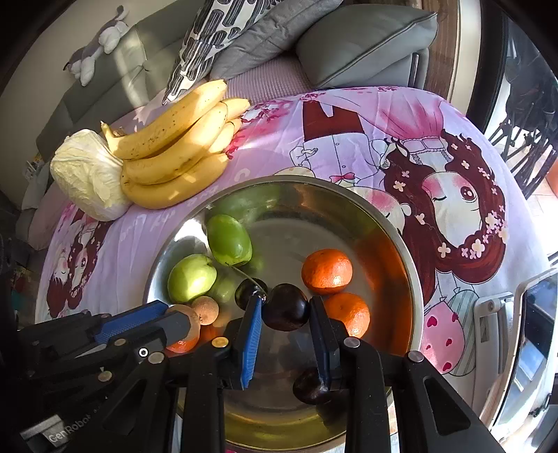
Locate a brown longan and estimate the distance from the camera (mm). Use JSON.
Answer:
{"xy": [205, 309], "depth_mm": 165}

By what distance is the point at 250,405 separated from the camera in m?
0.142

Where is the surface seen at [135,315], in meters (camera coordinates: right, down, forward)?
(-0.099, 0.046, 0.113)

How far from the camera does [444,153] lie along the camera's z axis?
0.619 ft

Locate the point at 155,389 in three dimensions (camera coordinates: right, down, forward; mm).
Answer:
(-43, 48, 49)

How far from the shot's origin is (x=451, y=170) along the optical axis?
0.580ft

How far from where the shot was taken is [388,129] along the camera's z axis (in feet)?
0.745

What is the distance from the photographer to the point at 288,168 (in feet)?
0.763

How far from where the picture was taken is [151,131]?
19.6 centimetres

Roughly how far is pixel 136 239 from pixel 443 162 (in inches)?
16.00

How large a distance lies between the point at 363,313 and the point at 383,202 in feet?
0.356

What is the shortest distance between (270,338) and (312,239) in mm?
94

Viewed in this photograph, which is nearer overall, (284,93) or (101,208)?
(101,208)

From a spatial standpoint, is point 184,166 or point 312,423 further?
point 184,166

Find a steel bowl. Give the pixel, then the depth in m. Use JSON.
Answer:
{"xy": [372, 235], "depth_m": 0.158}

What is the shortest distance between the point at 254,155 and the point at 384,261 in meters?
0.202

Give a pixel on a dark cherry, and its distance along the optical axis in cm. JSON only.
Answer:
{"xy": [286, 307], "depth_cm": 11.5}

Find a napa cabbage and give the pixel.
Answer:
(89,173)

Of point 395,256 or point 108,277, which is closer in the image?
point 395,256

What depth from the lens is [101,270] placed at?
0.250 m

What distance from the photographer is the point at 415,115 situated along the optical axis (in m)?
0.226
